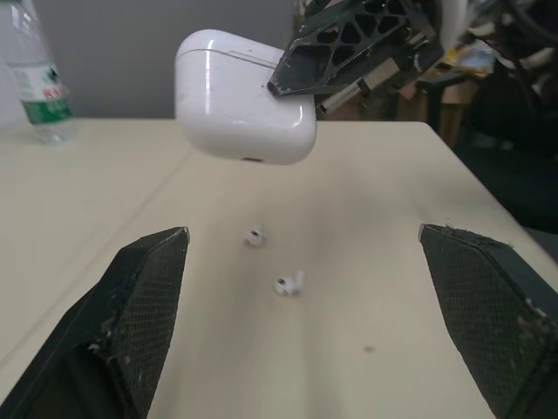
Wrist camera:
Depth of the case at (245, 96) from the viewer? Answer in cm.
12.5
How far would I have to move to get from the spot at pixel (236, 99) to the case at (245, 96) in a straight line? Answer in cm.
0.4
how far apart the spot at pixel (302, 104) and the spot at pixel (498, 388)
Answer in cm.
10.8
